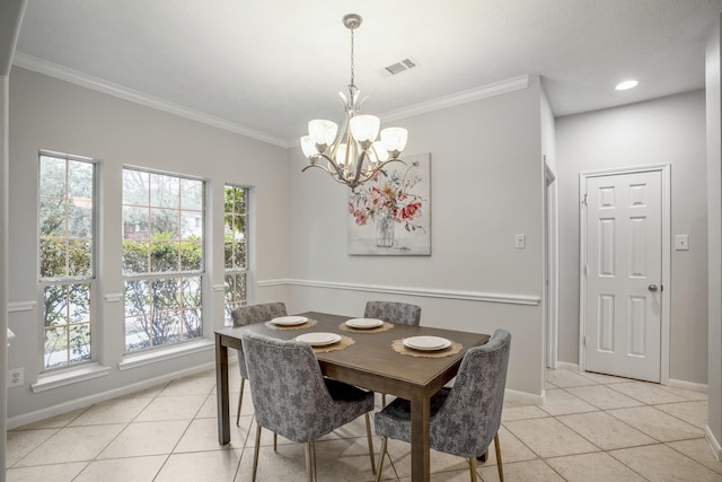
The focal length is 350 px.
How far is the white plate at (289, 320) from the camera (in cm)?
245.1
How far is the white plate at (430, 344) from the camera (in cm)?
190.2
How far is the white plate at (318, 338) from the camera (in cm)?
200.4
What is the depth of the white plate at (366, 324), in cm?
236.9
